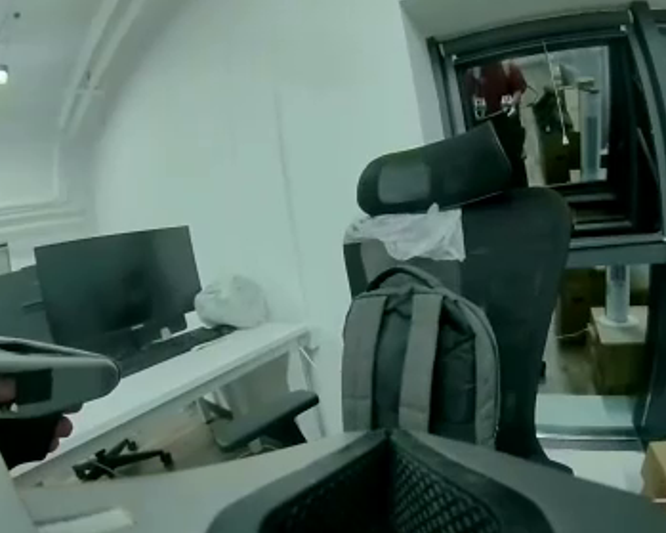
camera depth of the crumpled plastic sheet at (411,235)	59.6cm.
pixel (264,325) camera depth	117.8cm.
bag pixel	(420,350)
